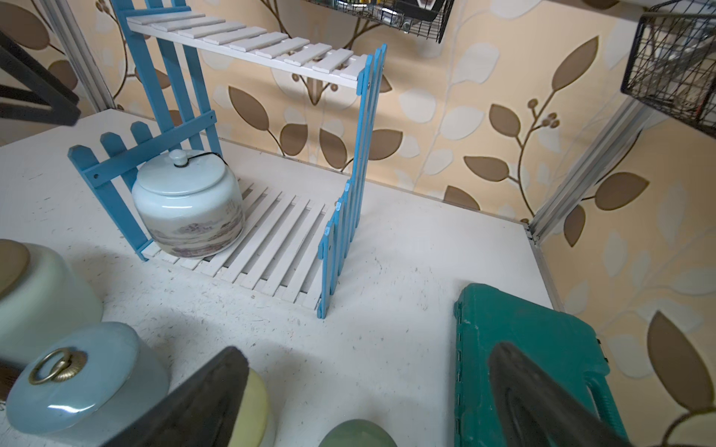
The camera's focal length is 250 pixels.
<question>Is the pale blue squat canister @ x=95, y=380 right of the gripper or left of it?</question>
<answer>Left.</answer>
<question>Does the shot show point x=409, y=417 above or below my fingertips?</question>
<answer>Below.</answer>
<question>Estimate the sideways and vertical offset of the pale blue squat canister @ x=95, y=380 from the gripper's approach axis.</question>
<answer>Left by 22.8 cm, down by 12.1 cm.</answer>
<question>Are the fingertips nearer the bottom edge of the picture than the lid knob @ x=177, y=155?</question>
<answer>Yes.</answer>
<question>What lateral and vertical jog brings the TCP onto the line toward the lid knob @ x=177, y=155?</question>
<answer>Left by 24.2 cm, up by 1.2 cm.</answer>
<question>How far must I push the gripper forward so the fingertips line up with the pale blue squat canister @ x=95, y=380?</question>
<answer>6.8 cm.</answer>
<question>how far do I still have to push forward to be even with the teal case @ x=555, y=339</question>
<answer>17.7 cm.</answer>
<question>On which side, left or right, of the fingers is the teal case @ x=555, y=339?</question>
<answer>Right.</answer>
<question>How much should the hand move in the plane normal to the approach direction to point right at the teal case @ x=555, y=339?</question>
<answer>Right by 25.9 cm, down by 20.2 cm.</answer>
